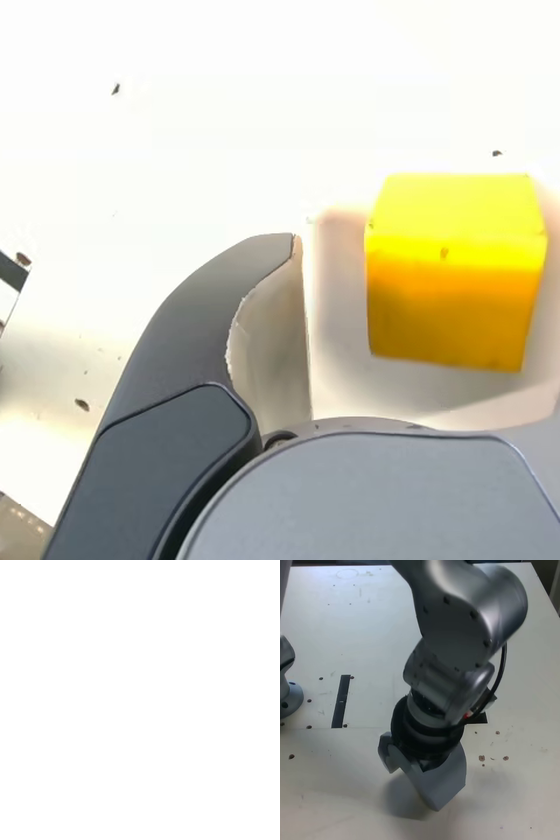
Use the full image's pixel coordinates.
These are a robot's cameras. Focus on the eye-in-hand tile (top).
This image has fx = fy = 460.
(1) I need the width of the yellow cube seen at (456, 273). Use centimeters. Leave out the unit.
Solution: 3.8
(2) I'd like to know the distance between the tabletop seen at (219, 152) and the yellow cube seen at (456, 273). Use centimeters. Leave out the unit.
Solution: 9.0
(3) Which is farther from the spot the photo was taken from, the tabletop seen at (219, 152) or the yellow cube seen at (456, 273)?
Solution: tabletop
